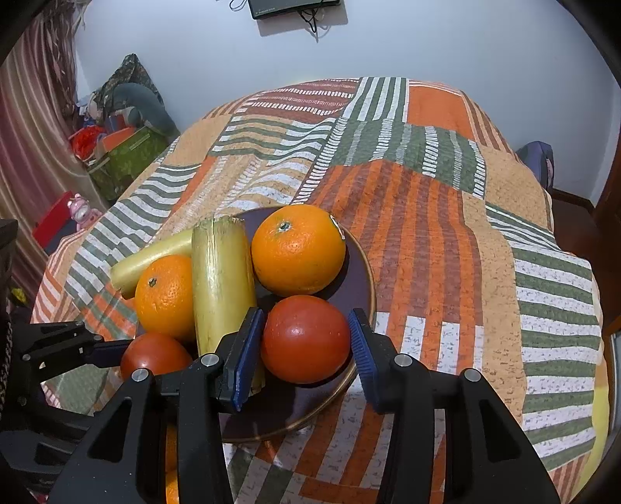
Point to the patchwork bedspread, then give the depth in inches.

[426, 217], 8.2 inches

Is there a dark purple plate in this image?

yes

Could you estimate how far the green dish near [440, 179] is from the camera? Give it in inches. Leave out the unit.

no green dish visible

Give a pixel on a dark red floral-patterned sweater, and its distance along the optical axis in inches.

not in this picture

